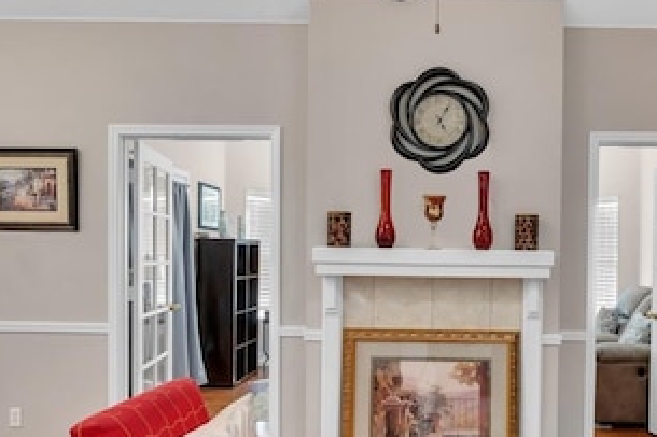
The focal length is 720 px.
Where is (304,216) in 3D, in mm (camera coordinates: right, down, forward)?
(-119, -6, 4142)

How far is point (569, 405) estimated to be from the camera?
388cm

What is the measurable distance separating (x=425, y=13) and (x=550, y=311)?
5.64 feet

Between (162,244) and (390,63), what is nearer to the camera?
(390,63)

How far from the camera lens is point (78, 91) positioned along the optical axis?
4.40m

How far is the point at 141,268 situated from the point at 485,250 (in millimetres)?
2099

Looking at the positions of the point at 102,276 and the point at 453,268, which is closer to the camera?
the point at 453,268

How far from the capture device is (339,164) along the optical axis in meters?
3.90

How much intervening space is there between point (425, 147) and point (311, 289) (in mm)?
990

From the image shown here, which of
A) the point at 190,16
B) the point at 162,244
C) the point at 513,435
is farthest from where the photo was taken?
the point at 162,244

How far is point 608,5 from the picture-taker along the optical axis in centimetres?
382

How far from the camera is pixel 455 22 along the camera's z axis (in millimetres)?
3853

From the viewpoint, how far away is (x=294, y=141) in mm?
4217

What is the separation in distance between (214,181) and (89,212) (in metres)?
3.11

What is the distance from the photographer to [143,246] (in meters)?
4.56

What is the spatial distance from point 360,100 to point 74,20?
5.67ft

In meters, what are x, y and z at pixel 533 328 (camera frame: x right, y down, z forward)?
(1.07, 0.57, 3.63)

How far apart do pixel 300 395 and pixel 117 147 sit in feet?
5.76

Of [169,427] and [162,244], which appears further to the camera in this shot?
[162,244]

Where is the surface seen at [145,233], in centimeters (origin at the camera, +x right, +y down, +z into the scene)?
(-111, 11, 467)

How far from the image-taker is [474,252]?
142 inches

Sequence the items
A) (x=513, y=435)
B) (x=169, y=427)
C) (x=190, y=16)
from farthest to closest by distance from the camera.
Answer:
(x=190, y=16), (x=513, y=435), (x=169, y=427)

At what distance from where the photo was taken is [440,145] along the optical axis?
381 centimetres
